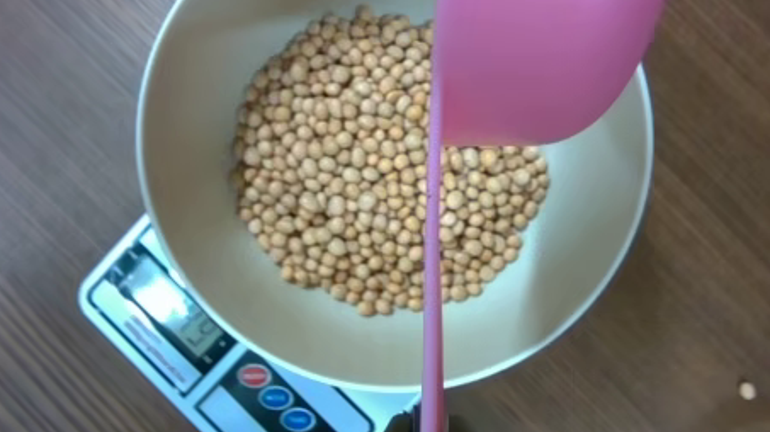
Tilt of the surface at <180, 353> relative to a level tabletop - 7°
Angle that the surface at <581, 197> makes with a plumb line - 15°
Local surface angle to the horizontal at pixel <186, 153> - 76°
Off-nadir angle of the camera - 7°
